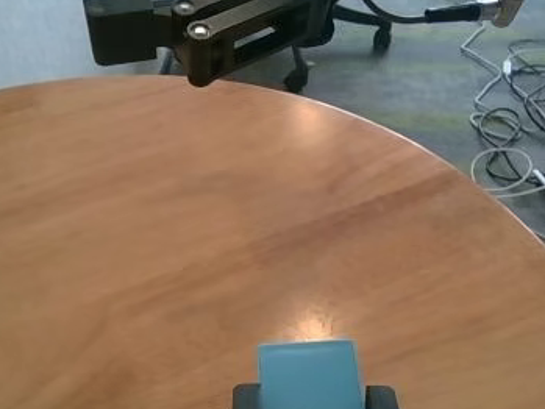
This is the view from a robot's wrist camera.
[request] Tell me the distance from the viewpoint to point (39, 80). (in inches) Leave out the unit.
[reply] 38.9
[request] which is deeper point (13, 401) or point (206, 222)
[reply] point (206, 222)
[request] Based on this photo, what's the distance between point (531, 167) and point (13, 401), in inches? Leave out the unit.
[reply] 55.4
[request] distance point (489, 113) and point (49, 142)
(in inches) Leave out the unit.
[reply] 56.9
